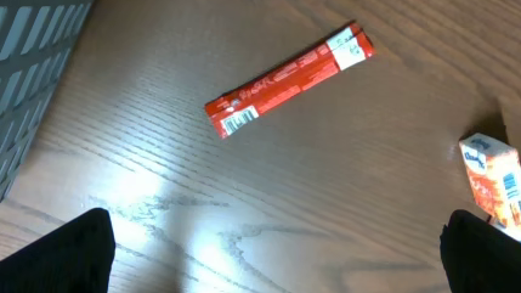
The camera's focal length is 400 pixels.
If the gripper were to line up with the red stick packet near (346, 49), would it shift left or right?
right

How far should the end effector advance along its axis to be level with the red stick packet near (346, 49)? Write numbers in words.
two hundred sixty-three millimetres

